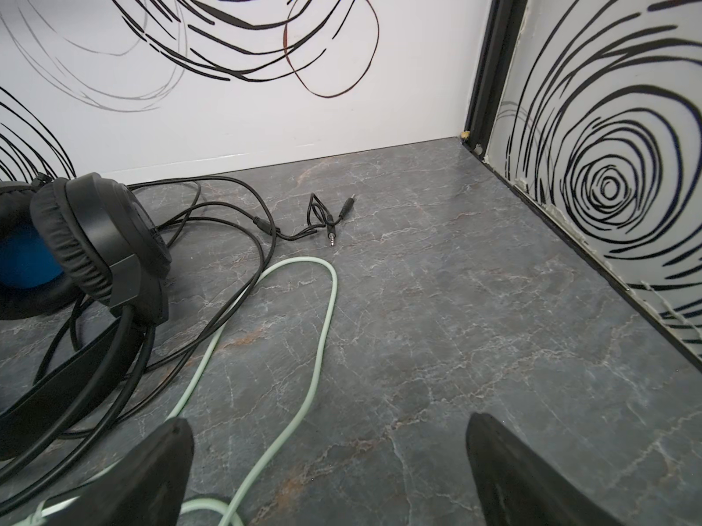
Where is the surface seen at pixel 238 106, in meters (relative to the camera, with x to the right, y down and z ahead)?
(-0.158, -0.205, 0.400)

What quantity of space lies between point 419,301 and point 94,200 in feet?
0.807

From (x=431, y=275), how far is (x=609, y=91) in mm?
234

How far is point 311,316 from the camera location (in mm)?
233

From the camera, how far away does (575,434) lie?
0.570 feet

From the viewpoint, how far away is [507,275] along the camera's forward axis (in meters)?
0.254

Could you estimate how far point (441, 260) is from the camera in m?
0.271

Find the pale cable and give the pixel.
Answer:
(318, 365)

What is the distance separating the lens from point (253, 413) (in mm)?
183

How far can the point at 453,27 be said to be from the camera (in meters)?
0.389

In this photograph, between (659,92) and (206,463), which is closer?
(206,463)

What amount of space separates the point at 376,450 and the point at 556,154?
14.20 inches

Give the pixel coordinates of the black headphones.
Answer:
[53, 254]

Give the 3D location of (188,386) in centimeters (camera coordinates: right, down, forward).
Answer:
(-11.2, 7.9, 19.3)

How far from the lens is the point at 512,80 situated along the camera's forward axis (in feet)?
1.338

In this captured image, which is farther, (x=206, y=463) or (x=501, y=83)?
(x=501, y=83)

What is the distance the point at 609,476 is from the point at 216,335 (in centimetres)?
24.7

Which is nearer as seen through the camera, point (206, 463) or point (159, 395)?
point (206, 463)

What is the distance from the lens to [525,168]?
0.408 m
